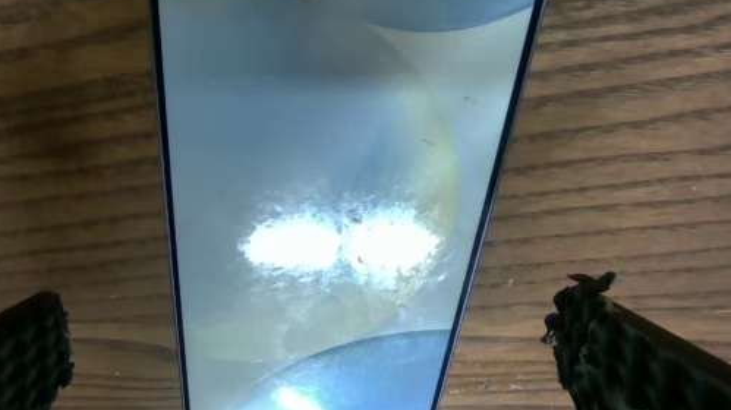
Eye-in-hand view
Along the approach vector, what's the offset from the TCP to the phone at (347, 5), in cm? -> about 2.2 cm
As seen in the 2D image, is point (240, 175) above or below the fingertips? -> above
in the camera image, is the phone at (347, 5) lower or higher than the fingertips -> higher
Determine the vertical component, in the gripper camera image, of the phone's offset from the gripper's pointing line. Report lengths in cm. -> 5.7 cm up
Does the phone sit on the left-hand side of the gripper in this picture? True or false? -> false
